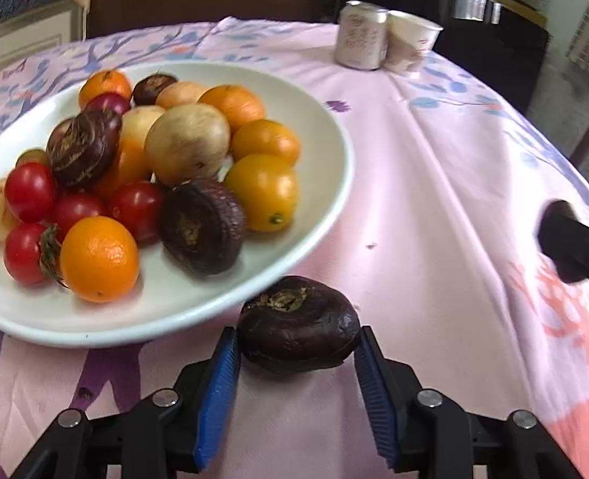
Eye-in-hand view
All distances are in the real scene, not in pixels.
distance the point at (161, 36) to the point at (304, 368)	52.6 centimeters
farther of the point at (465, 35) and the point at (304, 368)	the point at (465, 35)
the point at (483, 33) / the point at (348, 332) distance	137.6 centimeters
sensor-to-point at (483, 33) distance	93.8 centimeters
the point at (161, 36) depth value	42.0 centimeters
